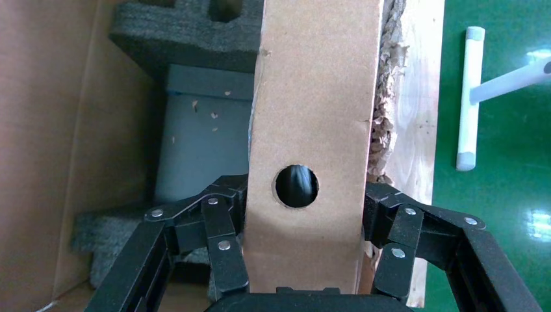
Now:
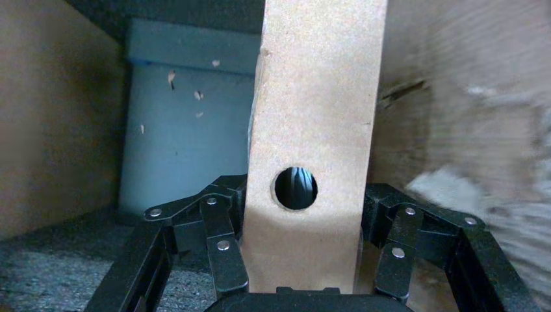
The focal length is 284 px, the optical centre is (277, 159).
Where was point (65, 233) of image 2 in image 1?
[121, 213]
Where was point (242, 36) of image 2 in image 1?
[246, 74]
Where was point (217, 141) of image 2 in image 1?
[228, 148]
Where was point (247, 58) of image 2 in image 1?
[250, 89]
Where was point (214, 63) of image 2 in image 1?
[226, 93]
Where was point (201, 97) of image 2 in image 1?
[216, 116]
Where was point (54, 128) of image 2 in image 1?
[114, 139]
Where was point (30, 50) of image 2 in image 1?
[106, 86]
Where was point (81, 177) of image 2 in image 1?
[127, 176]
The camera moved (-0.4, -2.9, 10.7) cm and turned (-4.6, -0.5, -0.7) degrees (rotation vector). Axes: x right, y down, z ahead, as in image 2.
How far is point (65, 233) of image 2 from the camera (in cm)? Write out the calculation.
Same point in image 1: (121, 213)
Lens distortion: small
Without the rotation = (121, 213) rotated by (4.6, 0.5, 0.7) degrees = (125, 188)
Parallax in x = 125 − 65 = 60 px
Pixels from centre = 125 − 277 = -152 px
Depth = (focal length × move right − pixels from centre × move ahead) / parallax = (284 × (-0.4) − (-152) × 10.7) / 60 = (-113.6 − (-1626.4)) / 60 = 1512.8 / 60 = 25.2 cm
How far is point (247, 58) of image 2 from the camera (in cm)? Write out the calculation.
Same point in image 1: (250, 89)
Lens distortion: small
Without the rotation = (250, 89) rotated by (4.6, 0.5, 0.7) degrees = (253, 64)
Parallax in x = 253 − 247 = 6 px, too small to triangulate
Depth by eye ≈ 27.0 cm
